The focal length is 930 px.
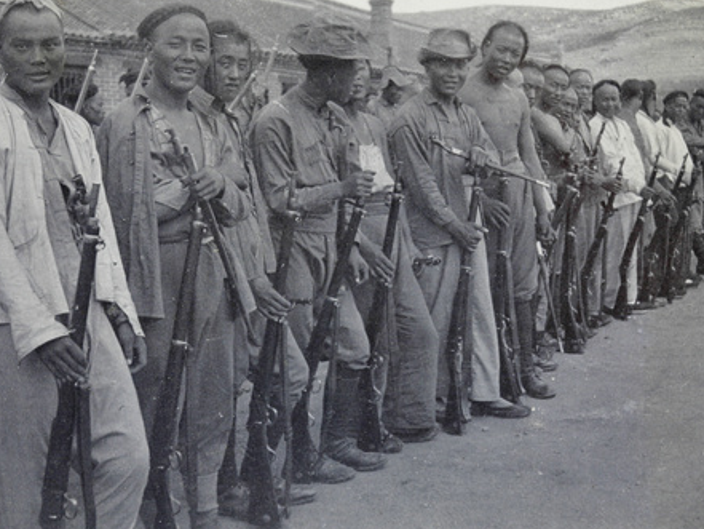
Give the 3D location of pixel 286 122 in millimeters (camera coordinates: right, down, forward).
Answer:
(-321, -697, 4557)

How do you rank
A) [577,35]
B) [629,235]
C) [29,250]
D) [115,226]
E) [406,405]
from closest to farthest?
[29,250] < [115,226] < [406,405] < [629,235] < [577,35]

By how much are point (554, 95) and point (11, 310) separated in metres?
6.16

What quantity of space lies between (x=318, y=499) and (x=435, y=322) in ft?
5.21

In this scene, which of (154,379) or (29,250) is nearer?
(29,250)

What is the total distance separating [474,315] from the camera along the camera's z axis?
5.96 meters

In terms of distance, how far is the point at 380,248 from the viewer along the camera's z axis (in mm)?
5048

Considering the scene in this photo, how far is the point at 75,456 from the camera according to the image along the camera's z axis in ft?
10.2

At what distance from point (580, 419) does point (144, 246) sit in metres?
3.29

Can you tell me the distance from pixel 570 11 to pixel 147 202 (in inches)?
764

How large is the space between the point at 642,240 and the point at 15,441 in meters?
7.42

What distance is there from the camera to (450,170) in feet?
18.7

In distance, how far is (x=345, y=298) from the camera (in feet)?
15.7

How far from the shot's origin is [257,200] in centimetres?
417

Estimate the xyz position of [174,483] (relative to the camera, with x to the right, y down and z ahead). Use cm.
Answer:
(-89, 109, 464)

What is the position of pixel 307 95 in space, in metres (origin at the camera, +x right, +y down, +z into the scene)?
(-0.23, -0.86, 4.75)

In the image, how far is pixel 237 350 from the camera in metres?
4.20

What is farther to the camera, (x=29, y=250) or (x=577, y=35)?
(x=577, y=35)

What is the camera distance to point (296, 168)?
4.59 meters

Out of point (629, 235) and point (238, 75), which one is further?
point (629, 235)

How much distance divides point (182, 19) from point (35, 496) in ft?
6.33

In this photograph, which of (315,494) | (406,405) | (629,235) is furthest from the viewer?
(629,235)

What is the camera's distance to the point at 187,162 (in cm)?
361
